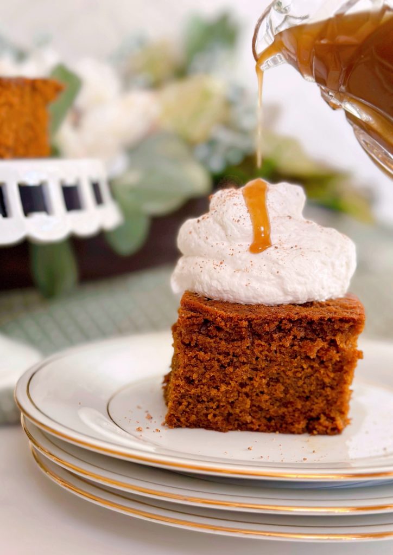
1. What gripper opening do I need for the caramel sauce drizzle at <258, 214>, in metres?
0.007 metres
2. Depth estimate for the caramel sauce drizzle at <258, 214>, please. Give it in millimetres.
345 millimetres
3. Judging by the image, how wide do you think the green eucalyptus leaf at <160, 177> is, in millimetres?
51 millimetres
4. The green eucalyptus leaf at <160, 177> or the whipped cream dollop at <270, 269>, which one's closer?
the whipped cream dollop
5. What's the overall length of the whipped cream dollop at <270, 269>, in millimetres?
66 millimetres
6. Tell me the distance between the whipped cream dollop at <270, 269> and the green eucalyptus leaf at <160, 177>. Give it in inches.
8.3 inches
